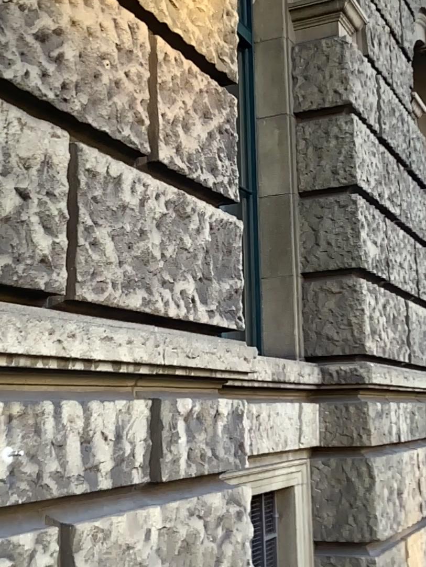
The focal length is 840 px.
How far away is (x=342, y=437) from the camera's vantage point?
481 cm

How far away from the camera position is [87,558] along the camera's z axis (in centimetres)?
220

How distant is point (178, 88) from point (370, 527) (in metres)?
3.15

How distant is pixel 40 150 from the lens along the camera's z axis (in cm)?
216

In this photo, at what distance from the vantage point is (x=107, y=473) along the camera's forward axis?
2.31 meters

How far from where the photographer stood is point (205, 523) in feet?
9.17

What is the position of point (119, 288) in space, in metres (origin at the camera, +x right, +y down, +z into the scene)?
(-0.27, 0.01, 2.45)

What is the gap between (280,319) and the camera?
492cm

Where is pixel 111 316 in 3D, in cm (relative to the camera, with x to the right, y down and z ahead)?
(-29, 9, 239)

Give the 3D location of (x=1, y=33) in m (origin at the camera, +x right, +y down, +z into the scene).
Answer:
(-0.52, -0.62, 2.06)

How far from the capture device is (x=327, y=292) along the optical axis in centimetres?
484

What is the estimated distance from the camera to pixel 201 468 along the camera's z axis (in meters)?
2.82

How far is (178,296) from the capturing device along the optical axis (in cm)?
279

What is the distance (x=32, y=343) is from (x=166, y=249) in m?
0.81
